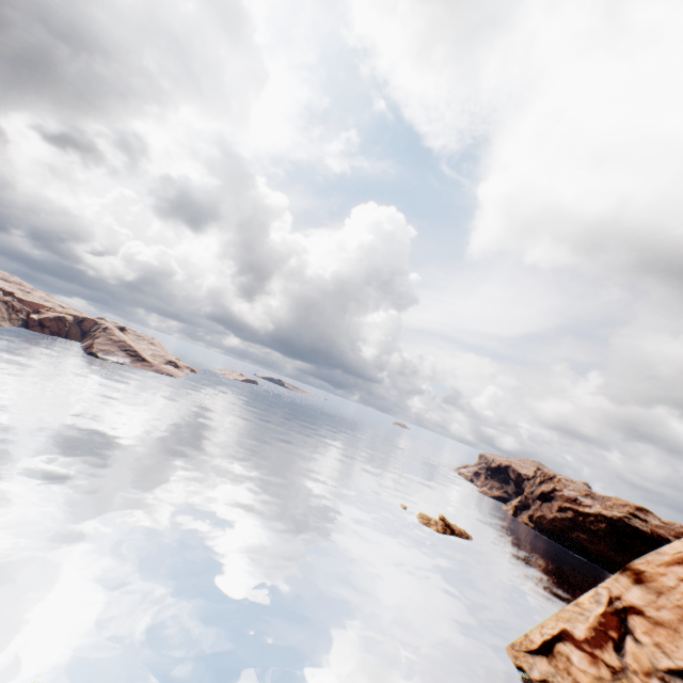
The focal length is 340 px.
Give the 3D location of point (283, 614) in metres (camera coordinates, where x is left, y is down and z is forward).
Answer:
(4.61, 21.60, 27.05)

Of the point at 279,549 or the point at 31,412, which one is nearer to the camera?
the point at 279,549

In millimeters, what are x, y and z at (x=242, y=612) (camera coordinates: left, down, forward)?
(7448, 20411, 25766)

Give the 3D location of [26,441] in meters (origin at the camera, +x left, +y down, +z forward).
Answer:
(36.65, 11.60, 39.69)

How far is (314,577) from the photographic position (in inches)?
1312

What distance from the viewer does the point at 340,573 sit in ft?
117

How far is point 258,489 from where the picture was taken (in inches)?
1975

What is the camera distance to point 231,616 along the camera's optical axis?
2495 cm

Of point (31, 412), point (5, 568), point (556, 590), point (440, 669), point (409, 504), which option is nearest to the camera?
point (5, 568)

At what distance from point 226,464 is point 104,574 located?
31.1m

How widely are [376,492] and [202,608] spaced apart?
165ft

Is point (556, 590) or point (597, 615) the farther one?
point (556, 590)

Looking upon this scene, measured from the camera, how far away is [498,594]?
44000mm

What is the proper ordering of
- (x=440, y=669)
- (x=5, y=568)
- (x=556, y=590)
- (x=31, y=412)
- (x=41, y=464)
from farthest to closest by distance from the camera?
(x=556, y=590) > (x=31, y=412) > (x=41, y=464) > (x=440, y=669) > (x=5, y=568)

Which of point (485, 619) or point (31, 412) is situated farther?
point (31, 412)

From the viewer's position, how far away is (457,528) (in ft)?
205

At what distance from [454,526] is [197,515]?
1842 inches

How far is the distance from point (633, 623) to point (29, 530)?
53833 mm

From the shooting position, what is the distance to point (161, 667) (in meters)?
19.5

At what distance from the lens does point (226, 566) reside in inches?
1196

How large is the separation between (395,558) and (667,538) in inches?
2336

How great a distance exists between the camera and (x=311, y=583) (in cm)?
3228

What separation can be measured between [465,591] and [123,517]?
1554 inches
